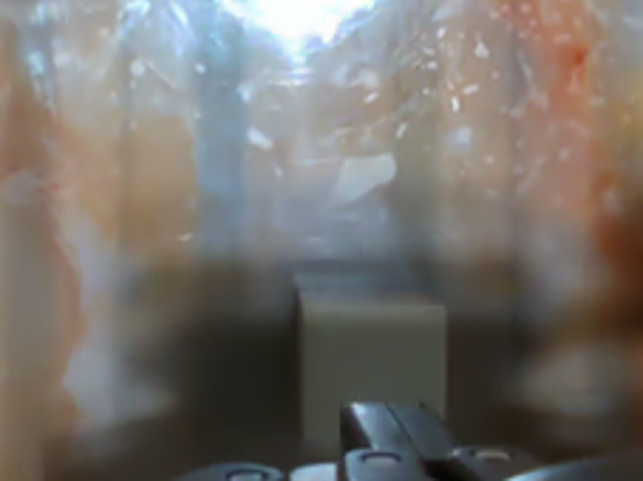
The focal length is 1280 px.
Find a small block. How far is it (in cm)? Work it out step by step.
Position in the image: (369, 332)
Opposite edges: (298, 373), (446, 373)
Size in the image = 446 − 298 = 148 px
Actual size ≈ 3.1 cm
Distance = focal length × actual size ÷ size in the image = 1280 × 3.1 ÷ 148 = 26.8 cm
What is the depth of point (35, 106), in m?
0.30
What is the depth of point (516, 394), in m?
0.30
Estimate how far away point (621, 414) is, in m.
0.30
